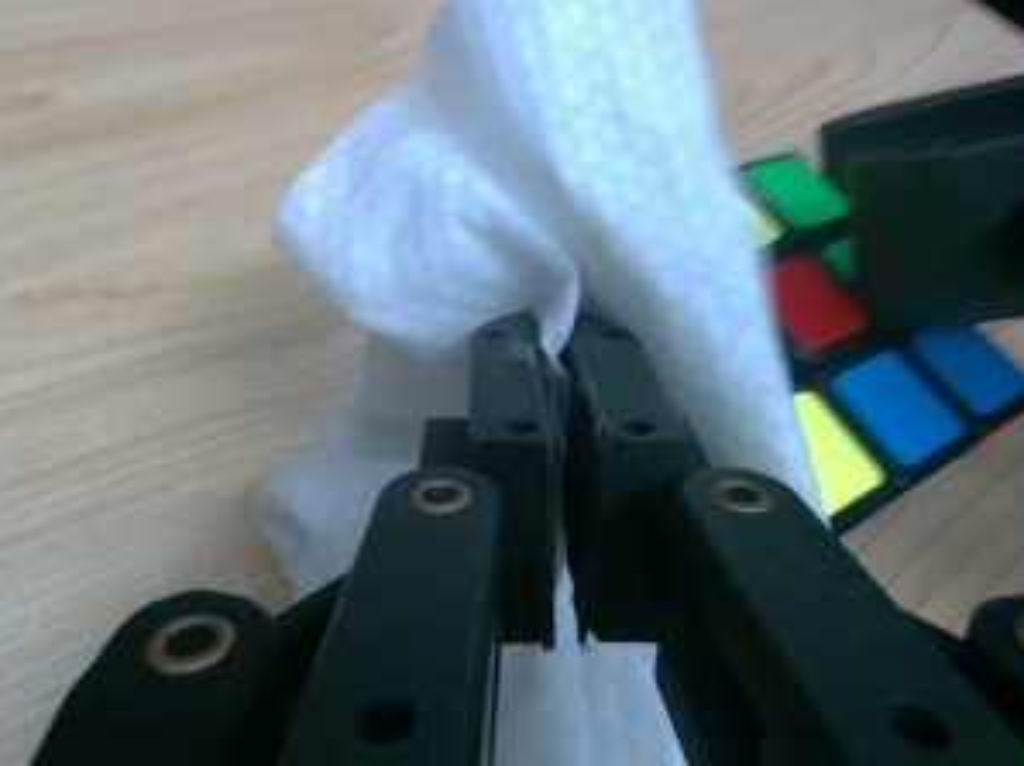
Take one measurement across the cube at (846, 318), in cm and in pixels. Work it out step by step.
Actual span ≈ 5.5 cm
Edge pixels: (752, 167), (940, 467)
Span in pixels = √((940 − 752)² + (467 − 167)²) = 354 px
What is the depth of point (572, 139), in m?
0.083
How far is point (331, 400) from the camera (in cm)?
14.6
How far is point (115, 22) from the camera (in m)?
0.198
